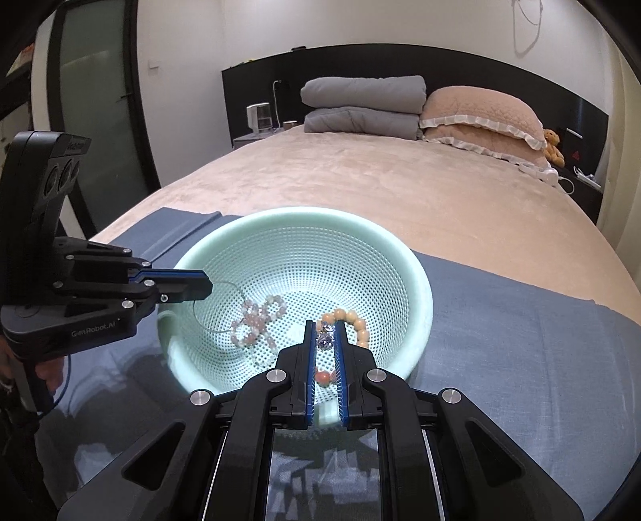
Input: Please tell me the depth of the small crystal earring at [325, 341] as seen from the camera. Report lengths in centimetres. Roughly is fine.
Output: 21
Input: Taking depth into account, what's the distance between pixel [212, 154] and the small crystal earring at [325, 341] in centimetres? Roughly is fine.
Output: 212
Input: Estimate how far the mint-green perforated basket at [417, 281] lies from pixel [164, 83] in the physical scene. Report lengths in centimetres. Roughly is fine.
Output: 204
Input: Estimate the camera's range to the mint-green perforated basket at [417, 281]. Report lengths in centimetres. Roughly is fine.
Output: 18
